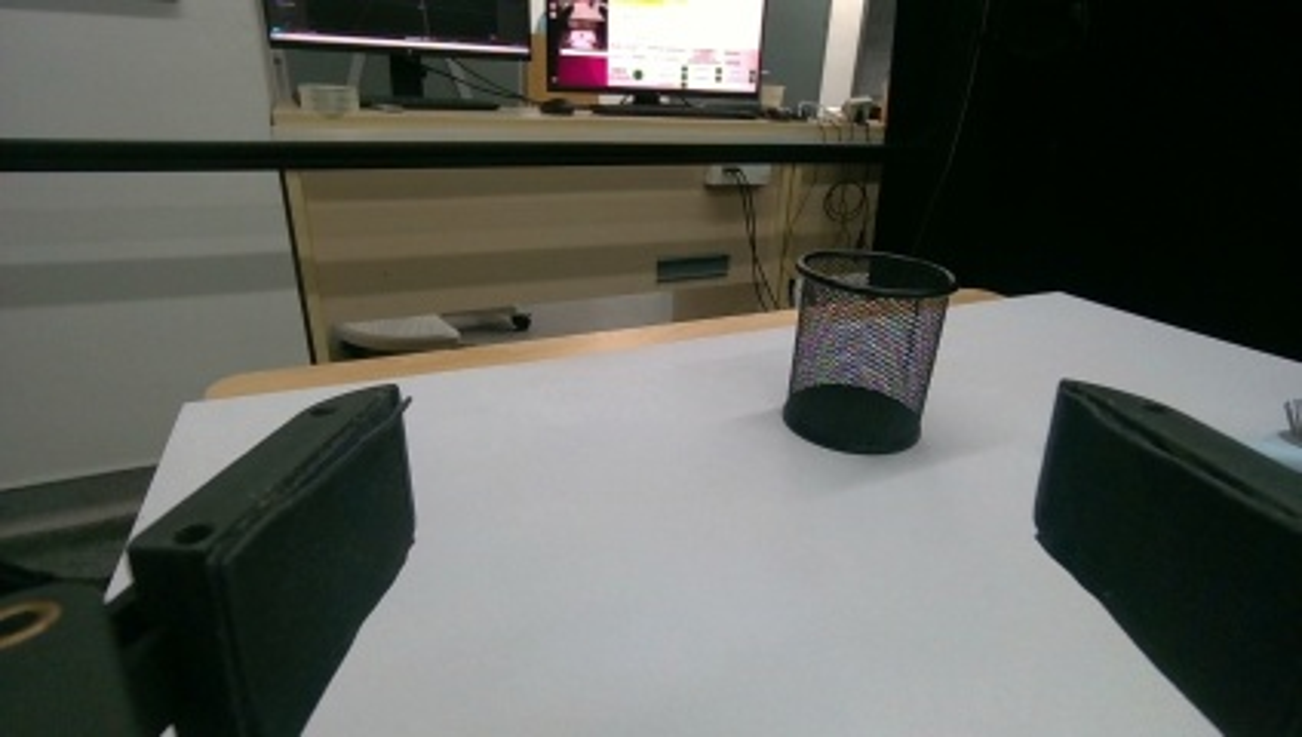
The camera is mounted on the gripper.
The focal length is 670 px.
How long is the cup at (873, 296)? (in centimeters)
12.7
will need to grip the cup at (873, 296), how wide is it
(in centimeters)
7.3
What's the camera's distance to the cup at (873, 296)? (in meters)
0.343
